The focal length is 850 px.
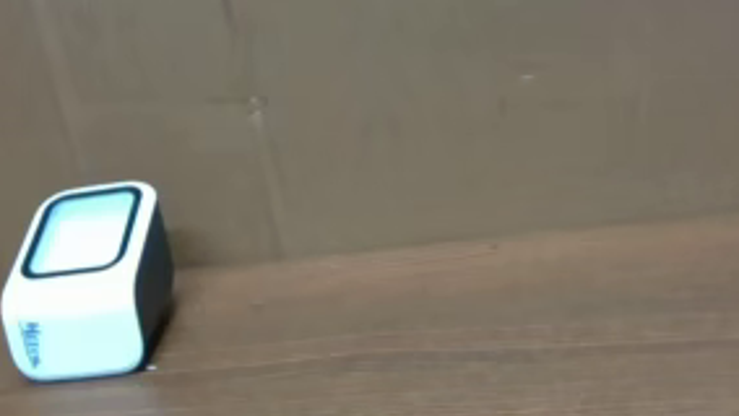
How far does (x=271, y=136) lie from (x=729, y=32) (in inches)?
12.27

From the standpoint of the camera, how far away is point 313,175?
630 millimetres

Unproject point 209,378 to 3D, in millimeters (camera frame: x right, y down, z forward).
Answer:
(-96, 102, 496)

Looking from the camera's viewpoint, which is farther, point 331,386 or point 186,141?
point 186,141

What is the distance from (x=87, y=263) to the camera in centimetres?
52.0

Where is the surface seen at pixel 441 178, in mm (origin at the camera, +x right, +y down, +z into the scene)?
(51, -20, 618)

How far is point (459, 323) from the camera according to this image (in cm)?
51.6

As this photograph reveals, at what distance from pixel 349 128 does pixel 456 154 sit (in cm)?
7.8

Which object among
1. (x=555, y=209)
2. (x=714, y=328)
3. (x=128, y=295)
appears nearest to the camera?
(x=714, y=328)

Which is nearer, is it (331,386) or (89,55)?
(331,386)

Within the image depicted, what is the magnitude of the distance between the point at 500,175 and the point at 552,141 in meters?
0.04

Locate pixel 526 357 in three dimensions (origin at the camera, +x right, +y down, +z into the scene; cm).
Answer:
(8.6, 8.3, 46.6)

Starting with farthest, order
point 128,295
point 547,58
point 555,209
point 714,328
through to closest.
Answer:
1. point 555,209
2. point 547,58
3. point 128,295
4. point 714,328

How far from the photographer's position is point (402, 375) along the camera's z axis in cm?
46.7

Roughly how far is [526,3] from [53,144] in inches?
14.27

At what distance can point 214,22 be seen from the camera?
0.60 metres

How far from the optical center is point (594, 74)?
0.58 m

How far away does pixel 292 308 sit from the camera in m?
0.57

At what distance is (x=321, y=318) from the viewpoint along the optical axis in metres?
0.55

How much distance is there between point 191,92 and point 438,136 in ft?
0.59

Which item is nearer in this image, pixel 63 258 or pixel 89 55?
pixel 63 258

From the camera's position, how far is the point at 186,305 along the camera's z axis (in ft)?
1.97

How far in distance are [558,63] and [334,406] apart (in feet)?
0.92
